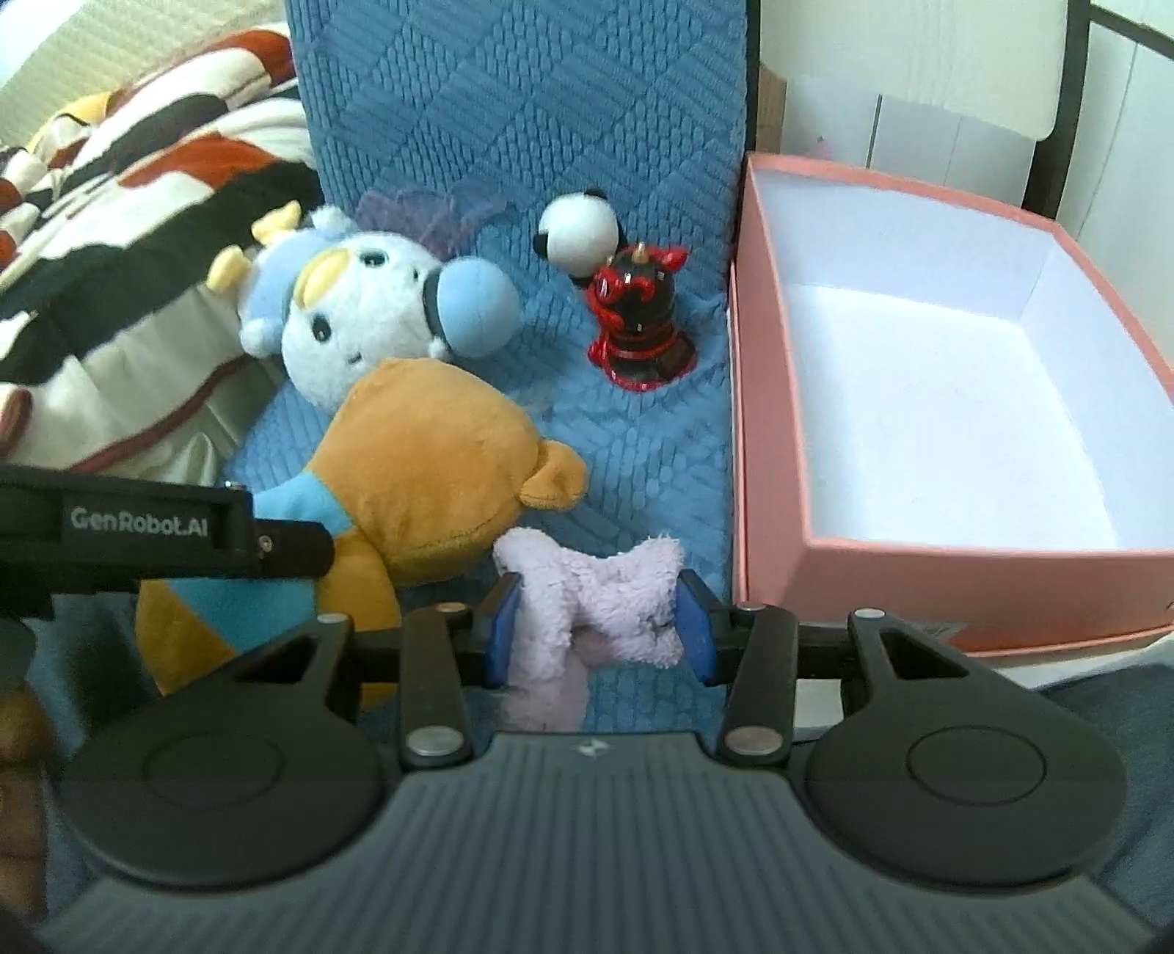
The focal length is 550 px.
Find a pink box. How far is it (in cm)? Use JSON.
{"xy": [955, 409], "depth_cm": 34.0}
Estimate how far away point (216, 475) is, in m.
0.340
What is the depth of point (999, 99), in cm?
29.0
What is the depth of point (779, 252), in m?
0.407
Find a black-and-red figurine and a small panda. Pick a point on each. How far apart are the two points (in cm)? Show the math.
Black-and-red figurine: at (642, 349), depth ~ 35.6 cm
Small panda: at (580, 233), depth ~ 33.7 cm
Difference across the image ~ 8.5 cm
Depth difference = 35.6 - 33.7 = 1.9 cm
Distance = sqrt(difference across the image**2 + depth difference**2) = sqrt(8.5**2 + 1.9**2) = 8.7 cm
